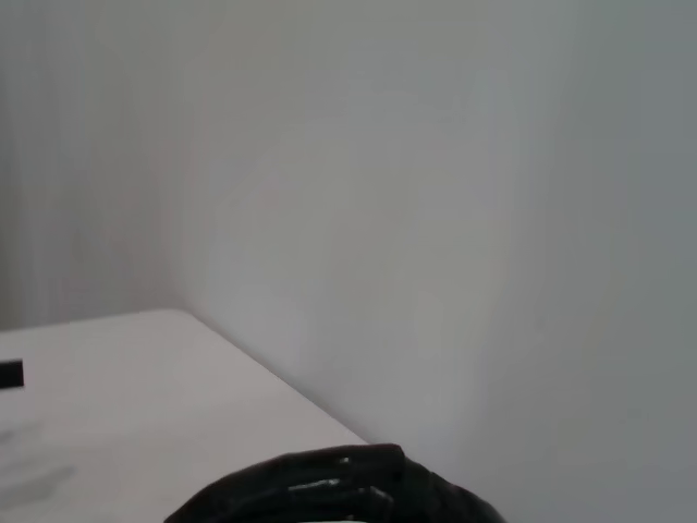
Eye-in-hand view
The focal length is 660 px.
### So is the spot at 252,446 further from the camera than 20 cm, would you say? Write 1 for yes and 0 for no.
1

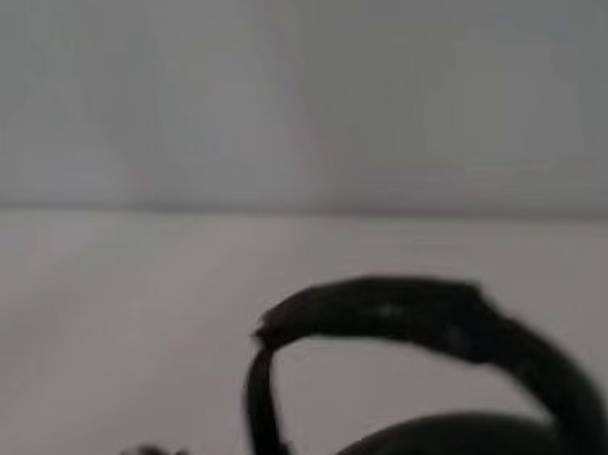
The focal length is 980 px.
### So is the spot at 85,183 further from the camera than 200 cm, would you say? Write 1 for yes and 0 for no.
0

